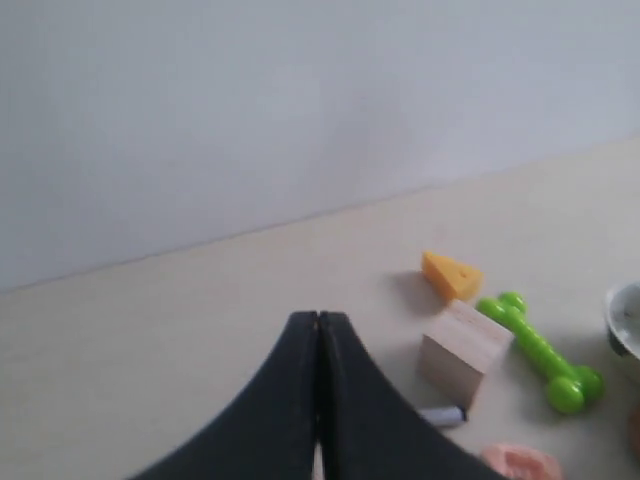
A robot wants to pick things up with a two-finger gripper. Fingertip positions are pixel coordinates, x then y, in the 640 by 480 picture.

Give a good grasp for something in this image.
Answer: [[423, 328], [504, 380]]

